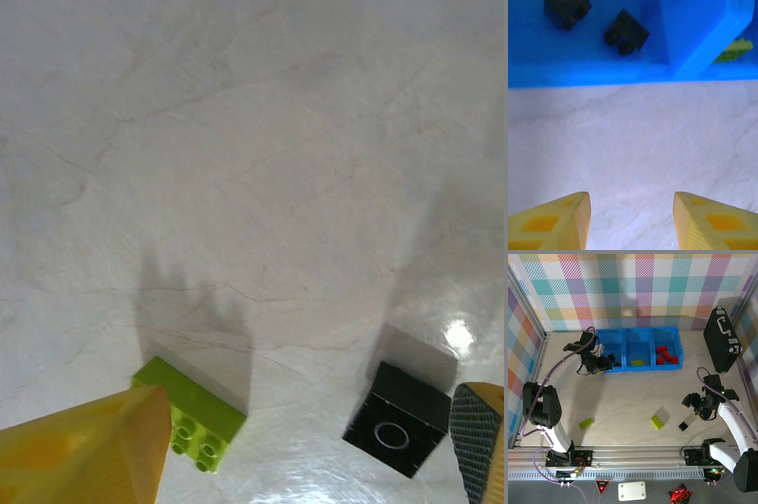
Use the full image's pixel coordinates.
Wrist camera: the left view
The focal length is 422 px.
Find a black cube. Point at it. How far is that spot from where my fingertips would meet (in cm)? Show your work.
Where the fingertips would meet: pixel (311, 407), depth ~ 9.3 cm
Black cube: pixel (400, 432), depth ~ 16.1 cm
Forward = object depth - fingertip depth = 16.1 - 9.3 = 6.8 cm
Right of the fingertips ~ 3.6 cm
Down from the fingertips ~ 3.6 cm
Distance = sqrt(forward**2 + right**2 + down**2) = sqrt(6.8**2 + 3.6**2 + 3.6**2) = 8.5 cm
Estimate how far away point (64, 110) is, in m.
0.195
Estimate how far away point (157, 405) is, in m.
0.087
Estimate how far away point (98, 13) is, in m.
0.168
